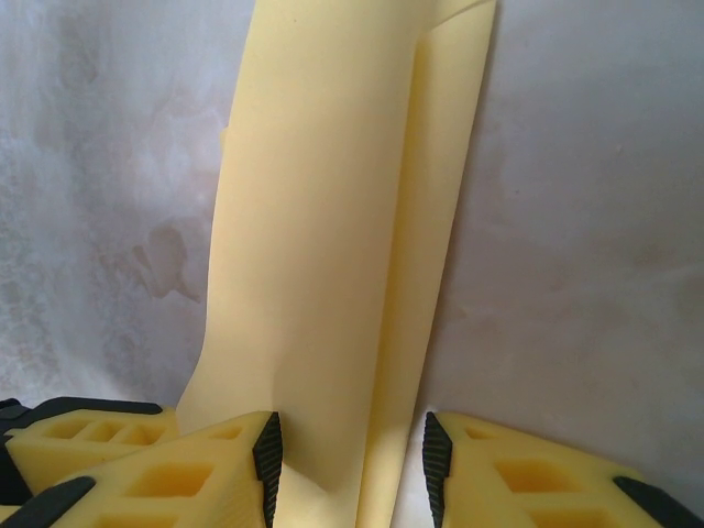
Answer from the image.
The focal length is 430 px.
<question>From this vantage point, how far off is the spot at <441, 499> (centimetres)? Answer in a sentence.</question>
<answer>The range from the camera to the spot at <441, 499> is 8.3 cm.</answer>
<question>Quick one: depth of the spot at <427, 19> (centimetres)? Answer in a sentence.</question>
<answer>The camera is separated from the spot at <427, 19> by 7.4 cm.</answer>
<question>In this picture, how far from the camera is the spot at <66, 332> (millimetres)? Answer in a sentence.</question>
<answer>The estimated depth of the spot at <66, 332> from the camera is 243 mm.</answer>
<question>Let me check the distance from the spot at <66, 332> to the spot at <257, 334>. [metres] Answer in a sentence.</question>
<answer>In the real scene, the spot at <66, 332> and the spot at <257, 334> are separated by 0.209 m, point to point.</answer>
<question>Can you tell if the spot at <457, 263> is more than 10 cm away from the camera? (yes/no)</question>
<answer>no</answer>
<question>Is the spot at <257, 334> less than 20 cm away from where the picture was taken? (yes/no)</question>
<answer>yes</answer>
